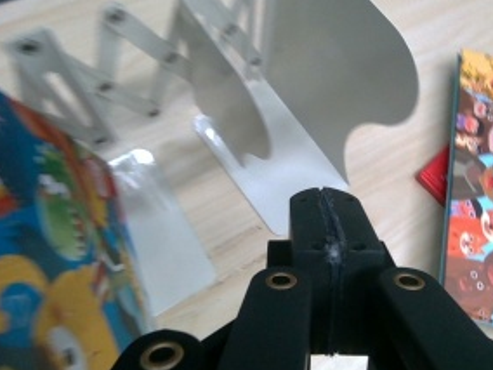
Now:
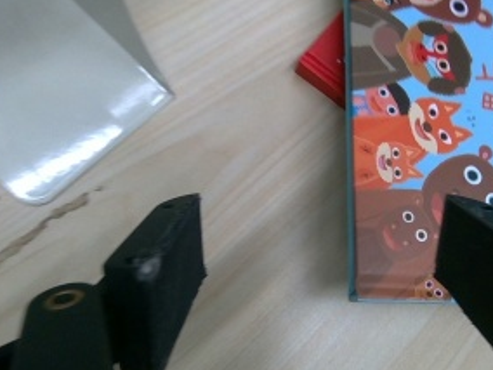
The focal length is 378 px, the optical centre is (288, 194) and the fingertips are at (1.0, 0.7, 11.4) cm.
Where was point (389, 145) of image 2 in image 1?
[468, 233]
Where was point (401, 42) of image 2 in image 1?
[482, 175]
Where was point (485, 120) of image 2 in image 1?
out of view
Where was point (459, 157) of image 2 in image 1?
out of view
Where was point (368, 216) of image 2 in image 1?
[452, 270]
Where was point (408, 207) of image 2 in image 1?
[474, 269]
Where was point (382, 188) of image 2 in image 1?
[461, 257]
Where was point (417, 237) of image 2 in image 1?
[477, 286]
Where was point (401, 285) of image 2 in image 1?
[466, 310]
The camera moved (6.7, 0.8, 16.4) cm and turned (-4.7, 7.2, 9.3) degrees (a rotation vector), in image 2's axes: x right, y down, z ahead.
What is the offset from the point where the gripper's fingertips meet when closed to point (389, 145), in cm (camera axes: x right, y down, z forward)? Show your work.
Same point in image 1: (468, 233)
Lens distortion: small, but the point shifts too little to triangulate reliably
Depth by eye: about 17.5 cm
Right of the camera = (x - centre x) * depth / focal length = (389 - 288) * 17.5 / 378 = 4.7 cm
Down from the camera = (y - centre y) * depth / focal length = (145 - 194) * 17.5 / 378 = -2.3 cm
From the fingertips = (right, down, depth) - fingertips = (4.7, -2.3, 17.5) - (1.0, 0.7, 11.4) = (3.7, -3.0, 6.1) cm
Would closing now pinch that exact spot? no
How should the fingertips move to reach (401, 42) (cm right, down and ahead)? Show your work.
Same point in image 1: (482, 175)
Lens distortion: small
Corrected for the turn = (482, 175) rotated by (4.7, -7.2, -9.3) degrees = (419, 120)
Shift in y = 120 - 42 = 78 px
Pixels from centre = 120 - 194 = -74 px
Depth = (focal length * move down - pixels from centre * move ahead) / shift = (378 * 0.8 - (-74) * 16.4) / 78 = (302.4 - (-1213.6)) / 78 = 1516 / 78 = 19.4 cm
Right of the camera = (x - centre x) * depth / focal length = (401 - 288) * 19.4 / 378 = 5.8 cm
Down from the camera = (y - centre y) * depth / focal length = (42 - 194) * 19.4 / 378 = -7.8 cm
From the fingertips = (right, down, depth) - fingertips = (5.8, -7.8, 19.4) - (1.0, 0.7, 11.4) = (4.8, -8.5, 8.0) cm
Would closing now pinch that exact spot? no
